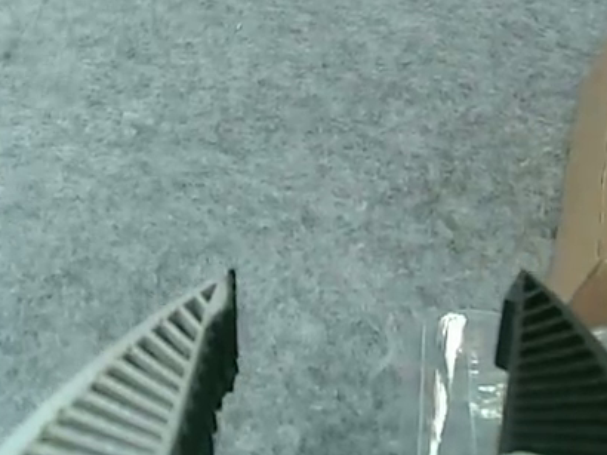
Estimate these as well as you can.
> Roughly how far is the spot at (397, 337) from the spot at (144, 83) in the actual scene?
Around 18.9 cm.
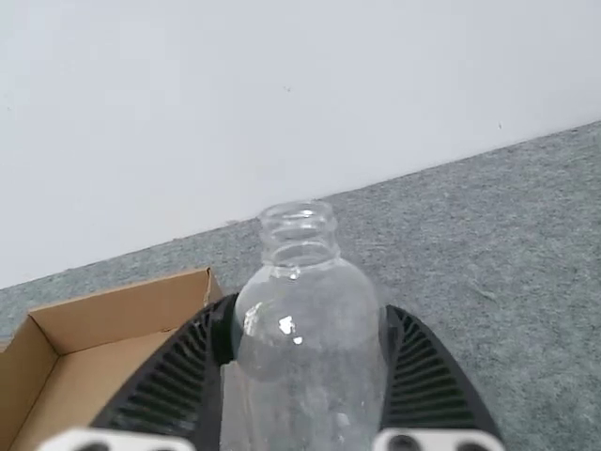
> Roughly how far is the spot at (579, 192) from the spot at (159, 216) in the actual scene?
Around 42.6 cm.
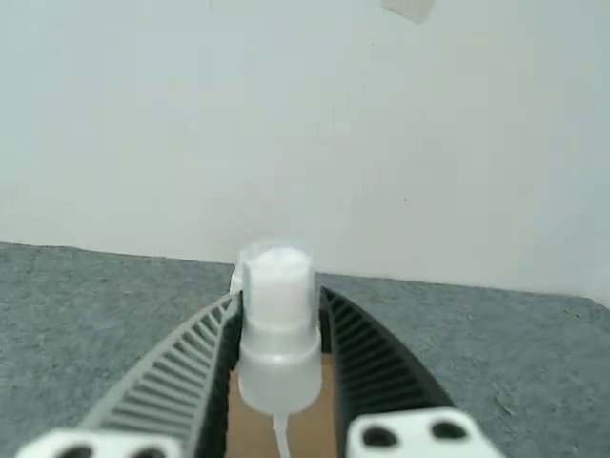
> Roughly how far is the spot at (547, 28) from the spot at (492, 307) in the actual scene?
Around 33.1 cm.
